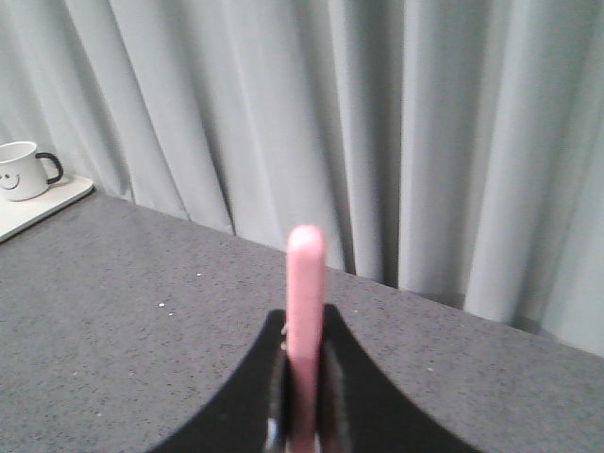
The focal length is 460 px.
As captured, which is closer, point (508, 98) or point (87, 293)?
point (508, 98)

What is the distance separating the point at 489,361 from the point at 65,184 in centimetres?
80.4

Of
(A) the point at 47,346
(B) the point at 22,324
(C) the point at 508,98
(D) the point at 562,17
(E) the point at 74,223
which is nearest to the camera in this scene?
(D) the point at 562,17

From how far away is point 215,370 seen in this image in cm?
52.4

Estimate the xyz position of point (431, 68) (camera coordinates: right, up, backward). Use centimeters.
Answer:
(12.9, 14.3, -45.4)

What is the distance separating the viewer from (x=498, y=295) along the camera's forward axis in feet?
1.774

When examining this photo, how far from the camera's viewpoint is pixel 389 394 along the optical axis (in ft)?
0.243

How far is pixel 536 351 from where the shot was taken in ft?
1.676

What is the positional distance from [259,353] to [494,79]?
0.441 m

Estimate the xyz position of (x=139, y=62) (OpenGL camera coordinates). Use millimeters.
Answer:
(-209, 200, -612)

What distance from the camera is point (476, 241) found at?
53.3 centimetres

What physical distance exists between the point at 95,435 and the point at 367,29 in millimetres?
490

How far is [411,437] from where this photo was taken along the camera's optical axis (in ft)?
0.203

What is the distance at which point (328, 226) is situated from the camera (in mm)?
625

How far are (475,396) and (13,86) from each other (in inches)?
36.01

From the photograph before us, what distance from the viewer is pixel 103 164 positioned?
2.734ft

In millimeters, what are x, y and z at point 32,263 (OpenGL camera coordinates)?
(-411, -74, -723)

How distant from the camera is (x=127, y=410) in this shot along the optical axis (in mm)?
491

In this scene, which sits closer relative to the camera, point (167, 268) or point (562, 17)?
point (562, 17)

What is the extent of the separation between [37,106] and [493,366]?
0.870 metres

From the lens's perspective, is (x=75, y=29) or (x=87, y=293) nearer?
(x=87, y=293)

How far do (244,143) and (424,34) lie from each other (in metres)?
0.283

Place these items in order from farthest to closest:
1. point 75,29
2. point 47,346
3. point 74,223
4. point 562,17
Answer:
point 74,223 → point 75,29 → point 47,346 → point 562,17
